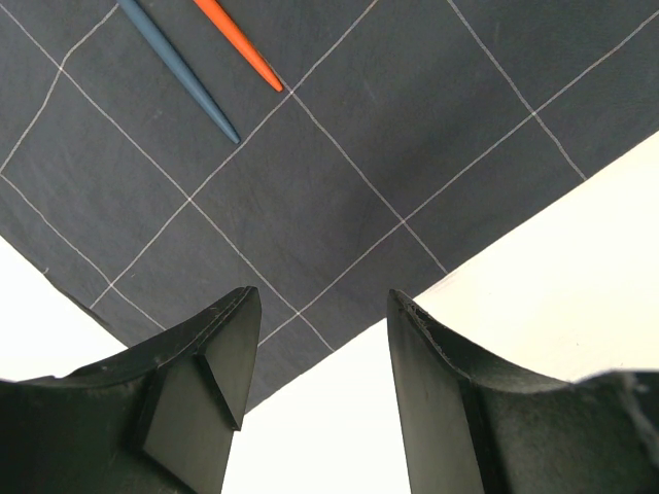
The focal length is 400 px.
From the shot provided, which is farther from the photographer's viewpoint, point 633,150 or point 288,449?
point 288,449

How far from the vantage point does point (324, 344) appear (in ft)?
0.860

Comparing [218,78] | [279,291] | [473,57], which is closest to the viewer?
[473,57]

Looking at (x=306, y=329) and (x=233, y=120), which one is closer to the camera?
(x=233, y=120)

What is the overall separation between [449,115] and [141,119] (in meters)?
0.172

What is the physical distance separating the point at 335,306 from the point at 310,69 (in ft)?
0.449

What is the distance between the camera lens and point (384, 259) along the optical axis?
23.9cm

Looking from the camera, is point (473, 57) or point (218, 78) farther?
point (218, 78)

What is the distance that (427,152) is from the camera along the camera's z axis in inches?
8.54

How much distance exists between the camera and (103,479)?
2.26 inches

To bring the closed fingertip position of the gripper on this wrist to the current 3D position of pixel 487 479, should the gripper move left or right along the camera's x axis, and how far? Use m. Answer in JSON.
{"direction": "right", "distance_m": 0.026}

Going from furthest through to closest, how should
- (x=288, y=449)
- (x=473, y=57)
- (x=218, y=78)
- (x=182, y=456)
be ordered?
(x=288, y=449) > (x=218, y=78) > (x=473, y=57) > (x=182, y=456)

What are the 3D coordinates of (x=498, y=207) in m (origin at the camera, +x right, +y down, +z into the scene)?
(0.091, -0.024, 0.221)

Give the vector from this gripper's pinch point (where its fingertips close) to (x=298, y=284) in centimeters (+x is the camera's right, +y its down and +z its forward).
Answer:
(-1.8, 0.5, 10.1)

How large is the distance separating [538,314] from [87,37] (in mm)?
301

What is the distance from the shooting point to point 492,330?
246 millimetres

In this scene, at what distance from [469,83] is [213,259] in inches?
6.97

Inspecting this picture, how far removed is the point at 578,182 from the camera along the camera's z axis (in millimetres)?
211

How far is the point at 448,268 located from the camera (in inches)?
9.29

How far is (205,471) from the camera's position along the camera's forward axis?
9.0 cm

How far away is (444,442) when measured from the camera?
0.066 meters

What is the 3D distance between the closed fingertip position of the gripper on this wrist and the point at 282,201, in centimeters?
10.1

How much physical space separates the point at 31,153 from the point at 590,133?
12.67 inches

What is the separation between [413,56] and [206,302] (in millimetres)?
191

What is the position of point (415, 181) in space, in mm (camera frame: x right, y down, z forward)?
(45, -38, 223)

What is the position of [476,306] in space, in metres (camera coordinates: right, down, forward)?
(0.086, 0.033, 0.242)

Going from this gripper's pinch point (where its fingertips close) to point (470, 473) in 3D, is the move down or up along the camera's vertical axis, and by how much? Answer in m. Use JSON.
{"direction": "down", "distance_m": 0.018}
